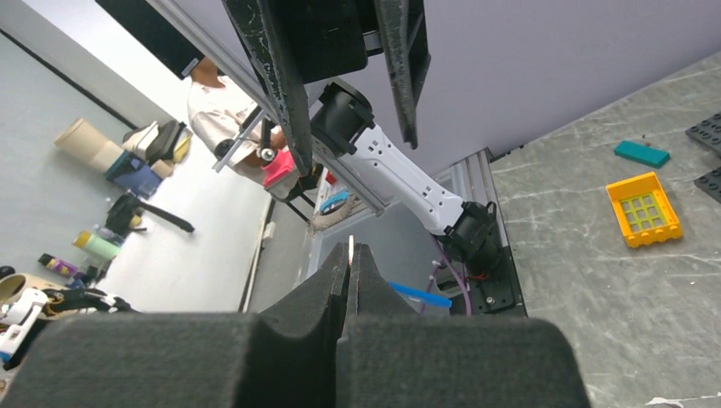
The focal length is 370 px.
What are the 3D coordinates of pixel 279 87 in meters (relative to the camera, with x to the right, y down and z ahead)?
(-0.036, -0.047, 0.150)

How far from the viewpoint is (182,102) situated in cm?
299.2

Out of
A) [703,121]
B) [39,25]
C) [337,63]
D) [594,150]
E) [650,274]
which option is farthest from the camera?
[39,25]

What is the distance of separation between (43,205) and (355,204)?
2.198 metres

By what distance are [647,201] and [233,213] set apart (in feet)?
9.333

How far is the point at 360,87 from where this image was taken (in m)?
0.765

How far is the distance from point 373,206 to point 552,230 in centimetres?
43.7

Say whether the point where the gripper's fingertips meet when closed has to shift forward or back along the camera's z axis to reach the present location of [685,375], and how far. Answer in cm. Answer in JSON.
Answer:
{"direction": "forward", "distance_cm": 26.2}

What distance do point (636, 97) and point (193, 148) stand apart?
296.3 cm

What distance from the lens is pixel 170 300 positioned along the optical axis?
2302 mm

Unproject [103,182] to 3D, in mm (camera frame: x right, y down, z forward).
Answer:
(-1803, -137, 2495)

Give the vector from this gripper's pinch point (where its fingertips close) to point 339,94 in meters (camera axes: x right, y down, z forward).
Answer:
(-0.033, -0.168, 0.362)

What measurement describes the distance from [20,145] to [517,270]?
9.525ft

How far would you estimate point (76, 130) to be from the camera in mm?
2376

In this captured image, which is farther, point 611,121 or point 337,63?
point 611,121

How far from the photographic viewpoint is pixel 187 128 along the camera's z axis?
9.628 feet

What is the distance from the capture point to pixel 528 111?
2.526 ft

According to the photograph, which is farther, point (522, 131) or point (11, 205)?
point (11, 205)

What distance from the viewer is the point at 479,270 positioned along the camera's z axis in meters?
0.636

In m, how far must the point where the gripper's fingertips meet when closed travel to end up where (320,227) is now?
0.979

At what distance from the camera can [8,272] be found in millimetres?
1876

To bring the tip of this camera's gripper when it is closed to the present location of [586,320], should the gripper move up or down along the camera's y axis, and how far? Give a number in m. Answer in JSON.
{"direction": "down", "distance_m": 0.146}

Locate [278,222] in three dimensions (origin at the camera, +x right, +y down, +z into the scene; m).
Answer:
(-0.753, 0.169, 3.130)

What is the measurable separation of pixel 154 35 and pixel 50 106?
7.851ft

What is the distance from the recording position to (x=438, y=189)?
1.829 feet

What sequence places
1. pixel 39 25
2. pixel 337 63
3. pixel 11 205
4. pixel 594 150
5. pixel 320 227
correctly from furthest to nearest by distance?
pixel 39 25 > pixel 11 205 > pixel 320 227 > pixel 594 150 > pixel 337 63

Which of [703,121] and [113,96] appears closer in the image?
[703,121]
